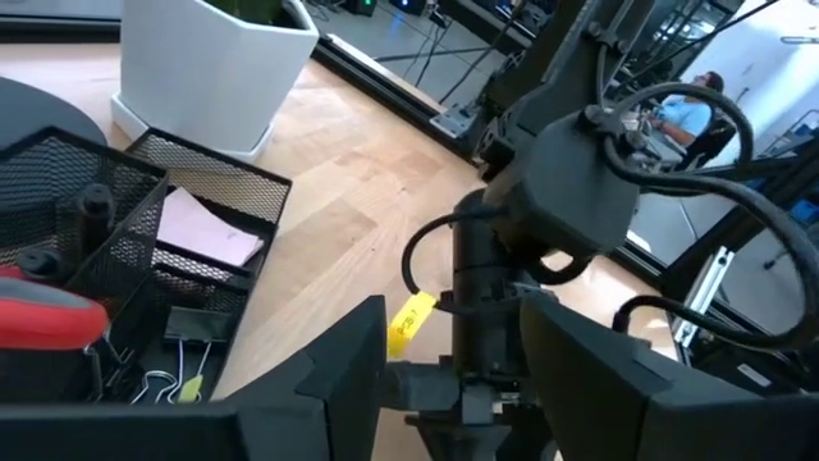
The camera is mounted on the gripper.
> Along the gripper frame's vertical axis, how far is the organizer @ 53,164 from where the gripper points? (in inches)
up by 0.9 inches
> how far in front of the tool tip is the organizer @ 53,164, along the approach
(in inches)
roughly 3.2 inches
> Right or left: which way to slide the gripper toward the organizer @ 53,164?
left
